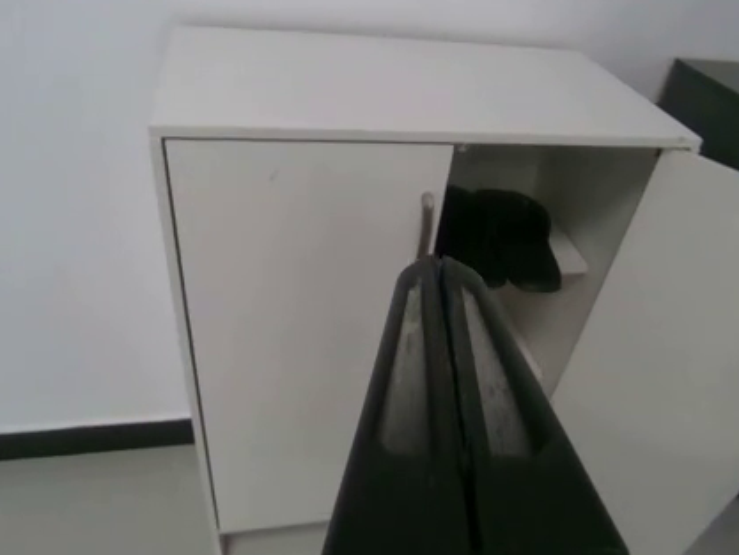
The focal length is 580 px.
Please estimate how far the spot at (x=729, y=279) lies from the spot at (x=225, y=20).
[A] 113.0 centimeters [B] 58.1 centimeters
B
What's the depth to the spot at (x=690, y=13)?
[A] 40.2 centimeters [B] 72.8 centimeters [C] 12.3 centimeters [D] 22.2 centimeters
B
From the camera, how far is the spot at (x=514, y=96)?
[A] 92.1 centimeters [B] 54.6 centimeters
B
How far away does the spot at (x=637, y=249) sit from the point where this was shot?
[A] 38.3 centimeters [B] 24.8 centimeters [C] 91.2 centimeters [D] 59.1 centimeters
D
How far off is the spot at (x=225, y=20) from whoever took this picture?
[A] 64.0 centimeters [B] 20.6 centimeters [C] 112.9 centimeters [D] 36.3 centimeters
A
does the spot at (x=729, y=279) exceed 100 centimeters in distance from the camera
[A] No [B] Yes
A
